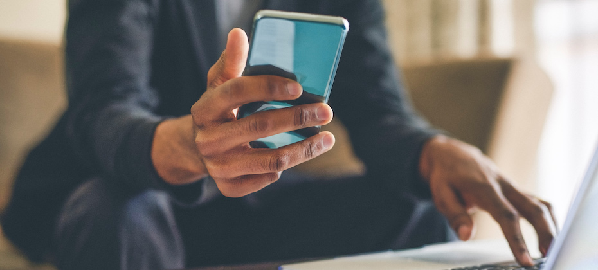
| the smartphone @ (294, 61) to pixel (588, 227) straight line (cm) | 30.4 |
| pixel (588, 227)/the smartphone @ (294, 61) farther from lens | smartphone @ (294, 61) |
| pixel (303, 112) observed depth (cm) | 49.4 |
| measured depth of pixel (239, 39) (cm) | 48.4 |
| camera depth of pixel (595, 213) (cm) | 41.0 |
| estimated 3D distance, pixel (239, 39) to pixel (595, 213) (cm) | 35.8 |
